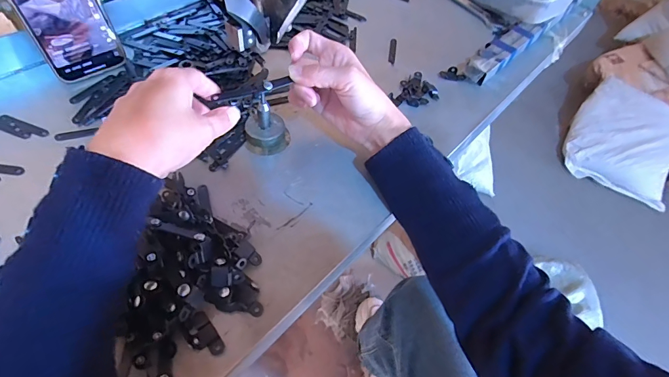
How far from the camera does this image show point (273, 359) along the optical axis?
40.10 inches

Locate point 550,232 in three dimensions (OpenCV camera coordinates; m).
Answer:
(1.005, 0.203, 1.747)

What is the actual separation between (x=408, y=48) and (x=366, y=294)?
695 mm

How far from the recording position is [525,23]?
54.8 centimetres

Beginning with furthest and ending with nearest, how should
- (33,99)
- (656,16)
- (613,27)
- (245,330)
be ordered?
(613,27)
(656,16)
(33,99)
(245,330)

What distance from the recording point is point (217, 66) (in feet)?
1.46

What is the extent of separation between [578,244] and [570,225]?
0.09 meters

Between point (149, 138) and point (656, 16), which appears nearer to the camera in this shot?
point (149, 138)

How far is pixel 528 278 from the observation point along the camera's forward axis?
0.980 ft

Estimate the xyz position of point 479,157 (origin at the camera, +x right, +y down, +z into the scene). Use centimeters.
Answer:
(54.5, -11.4, 140.9)

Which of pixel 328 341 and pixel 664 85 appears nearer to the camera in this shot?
pixel 328 341

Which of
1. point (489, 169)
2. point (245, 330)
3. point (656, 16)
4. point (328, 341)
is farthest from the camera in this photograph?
point (656, 16)

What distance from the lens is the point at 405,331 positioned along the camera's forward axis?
53.2cm

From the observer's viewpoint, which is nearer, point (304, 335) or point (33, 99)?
point (33, 99)

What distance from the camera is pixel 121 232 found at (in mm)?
196

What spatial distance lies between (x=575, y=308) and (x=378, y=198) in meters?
1.12

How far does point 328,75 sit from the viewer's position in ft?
1.06

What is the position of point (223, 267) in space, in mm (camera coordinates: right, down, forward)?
(-82, 58, 277)

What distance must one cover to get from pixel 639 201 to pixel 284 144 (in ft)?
5.87

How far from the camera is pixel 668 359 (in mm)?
1552

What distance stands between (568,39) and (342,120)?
439 mm

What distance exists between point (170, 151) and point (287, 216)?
14.4 centimetres

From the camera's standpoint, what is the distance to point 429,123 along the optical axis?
43.1 cm
